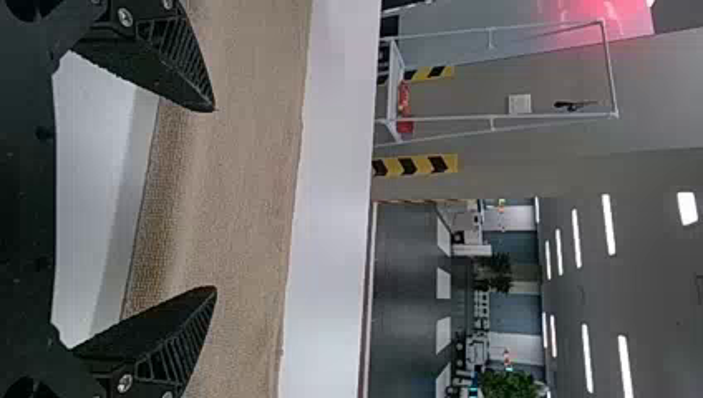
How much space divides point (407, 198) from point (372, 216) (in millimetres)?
452

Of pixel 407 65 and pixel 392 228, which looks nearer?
pixel 407 65

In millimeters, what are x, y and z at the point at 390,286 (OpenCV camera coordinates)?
(354, 935, 3805)

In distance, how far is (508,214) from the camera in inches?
489.36

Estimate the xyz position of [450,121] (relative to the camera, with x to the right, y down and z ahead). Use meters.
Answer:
(0.574, -0.465, 2.214)

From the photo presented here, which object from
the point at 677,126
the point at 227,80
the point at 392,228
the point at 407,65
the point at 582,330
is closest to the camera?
the point at 227,80

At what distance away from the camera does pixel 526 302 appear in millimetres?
12517

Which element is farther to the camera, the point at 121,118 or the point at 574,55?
the point at 574,55

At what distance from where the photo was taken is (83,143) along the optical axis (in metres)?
0.20

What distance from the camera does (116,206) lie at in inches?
8.27

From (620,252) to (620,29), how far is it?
13.546ft

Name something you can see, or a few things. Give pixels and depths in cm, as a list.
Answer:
- towel (241, 191): 29.4 cm

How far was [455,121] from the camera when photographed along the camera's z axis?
2.20 m

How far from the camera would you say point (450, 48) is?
2269mm

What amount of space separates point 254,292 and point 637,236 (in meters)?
5.53

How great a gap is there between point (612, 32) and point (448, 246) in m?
6.16

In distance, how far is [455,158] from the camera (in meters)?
2.16

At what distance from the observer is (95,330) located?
0.20 meters
